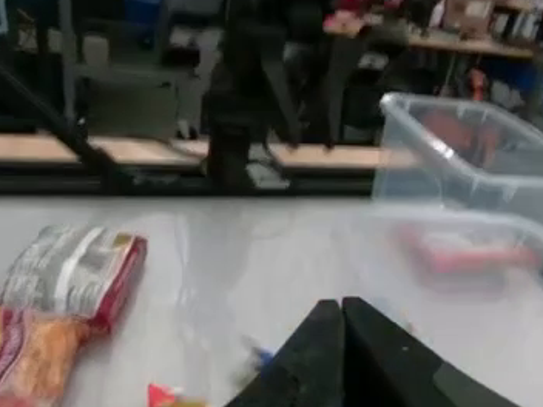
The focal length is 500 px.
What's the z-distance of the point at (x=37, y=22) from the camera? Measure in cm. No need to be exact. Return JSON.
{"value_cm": 245}
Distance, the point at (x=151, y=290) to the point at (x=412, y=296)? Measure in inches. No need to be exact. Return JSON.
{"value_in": 11}
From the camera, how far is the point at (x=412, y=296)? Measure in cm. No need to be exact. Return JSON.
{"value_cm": 54}
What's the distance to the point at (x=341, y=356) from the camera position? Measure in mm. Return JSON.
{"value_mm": 75}
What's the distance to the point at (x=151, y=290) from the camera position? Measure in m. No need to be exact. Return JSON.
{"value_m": 0.48}
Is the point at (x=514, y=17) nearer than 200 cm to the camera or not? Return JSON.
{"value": false}
